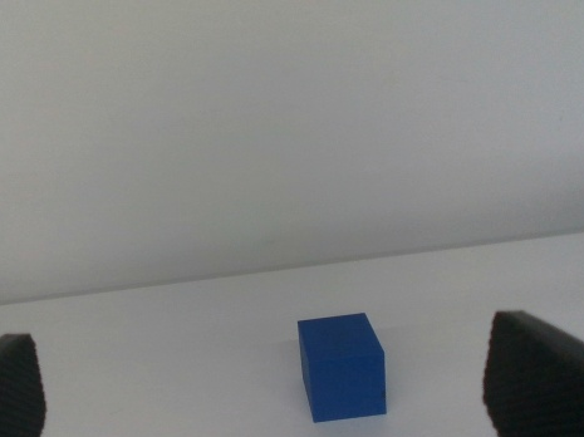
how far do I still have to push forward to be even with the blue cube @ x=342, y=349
around 21.7 centimetres
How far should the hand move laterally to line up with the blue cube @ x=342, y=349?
right 6.3 centimetres
